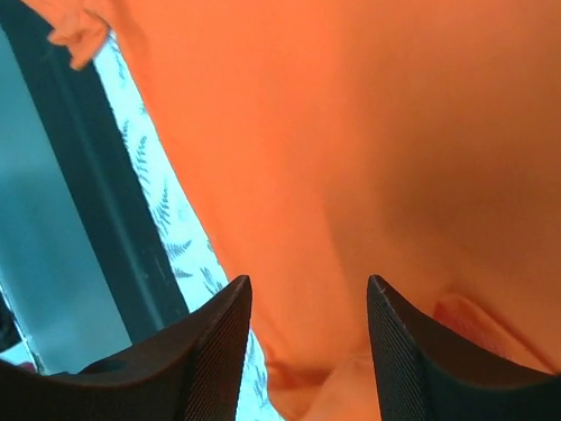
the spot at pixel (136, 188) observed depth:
0.32 meters
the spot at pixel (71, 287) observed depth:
0.48 meters
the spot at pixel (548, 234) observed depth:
0.14 meters
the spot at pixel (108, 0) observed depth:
0.26 meters
